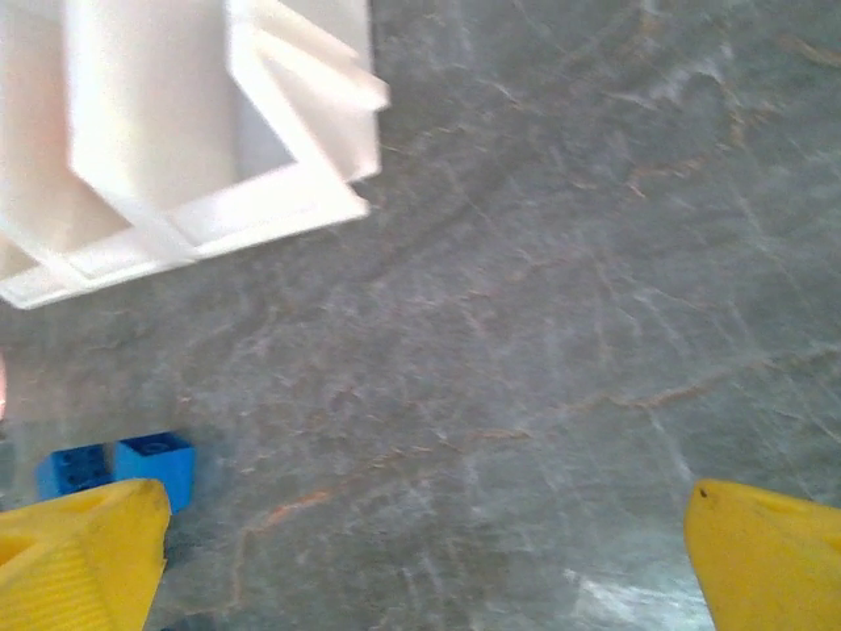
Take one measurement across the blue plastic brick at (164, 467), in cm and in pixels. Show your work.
Actual size ≈ 4.8 cm
Edge pixels: (120, 442), (191, 483)
Apparent size = √((191 − 120)² + (483 − 442)²) = 82 px
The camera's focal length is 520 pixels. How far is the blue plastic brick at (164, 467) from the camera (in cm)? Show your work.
Depth = focal length × actual size ÷ apparent size = 520 × 4.8 ÷ 82 = 30.4 cm
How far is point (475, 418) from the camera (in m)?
0.201
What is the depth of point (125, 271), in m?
0.297
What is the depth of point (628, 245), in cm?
16.9
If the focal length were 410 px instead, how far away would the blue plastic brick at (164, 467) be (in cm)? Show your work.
Depth = focal length × actual size ÷ apparent size = 410 × 4.8 ÷ 82 = 24.0 cm
